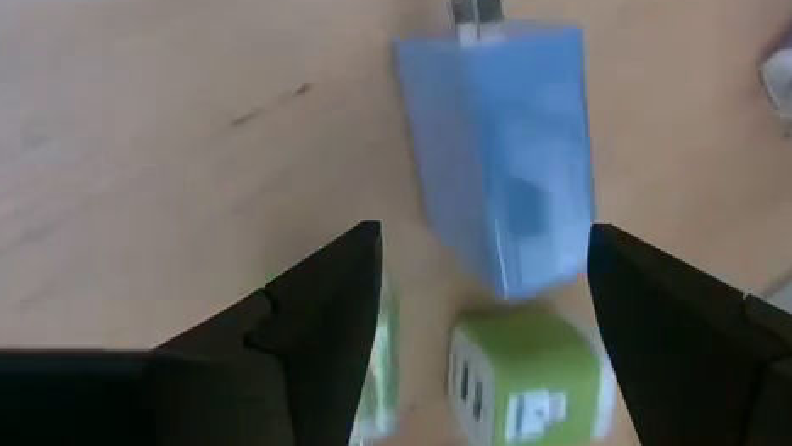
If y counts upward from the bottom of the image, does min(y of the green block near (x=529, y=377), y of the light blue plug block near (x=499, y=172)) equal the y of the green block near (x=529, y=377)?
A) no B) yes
B
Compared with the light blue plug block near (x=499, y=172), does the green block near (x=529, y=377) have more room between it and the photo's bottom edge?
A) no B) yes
A
